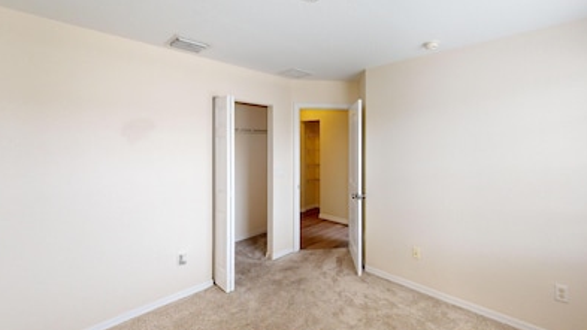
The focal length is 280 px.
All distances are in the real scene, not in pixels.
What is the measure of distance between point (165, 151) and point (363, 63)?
2185mm

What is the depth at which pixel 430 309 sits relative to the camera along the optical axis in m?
2.41

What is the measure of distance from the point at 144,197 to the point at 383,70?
2686mm

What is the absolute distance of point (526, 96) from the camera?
185 cm

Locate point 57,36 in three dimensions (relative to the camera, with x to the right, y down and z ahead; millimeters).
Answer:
(-1671, -976, 2381)

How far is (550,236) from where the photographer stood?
182cm

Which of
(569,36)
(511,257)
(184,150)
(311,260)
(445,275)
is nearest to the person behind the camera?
(569,36)

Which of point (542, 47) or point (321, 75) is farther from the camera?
point (321, 75)

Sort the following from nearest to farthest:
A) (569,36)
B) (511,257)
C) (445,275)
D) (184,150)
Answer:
1. (569,36)
2. (511,257)
3. (445,275)
4. (184,150)

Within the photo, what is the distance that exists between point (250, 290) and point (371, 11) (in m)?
2.82

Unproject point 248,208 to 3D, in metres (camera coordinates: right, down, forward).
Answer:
(-0.59, 0.65, 4.73)

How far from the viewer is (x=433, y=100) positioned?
2471mm

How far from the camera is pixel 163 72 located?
113 inches

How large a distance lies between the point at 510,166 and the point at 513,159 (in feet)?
0.22

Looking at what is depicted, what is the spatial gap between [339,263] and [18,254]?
276 cm

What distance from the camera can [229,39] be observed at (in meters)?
2.47

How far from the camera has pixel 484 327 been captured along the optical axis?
2.09m

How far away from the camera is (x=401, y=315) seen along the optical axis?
2.38 m

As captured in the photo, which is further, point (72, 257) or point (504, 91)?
point (72, 257)

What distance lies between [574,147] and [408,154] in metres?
1.36

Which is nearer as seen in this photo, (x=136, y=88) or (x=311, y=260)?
(x=136, y=88)

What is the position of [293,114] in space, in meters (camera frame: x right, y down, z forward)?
(0.08, -0.72, 3.84)

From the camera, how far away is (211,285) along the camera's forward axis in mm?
3291
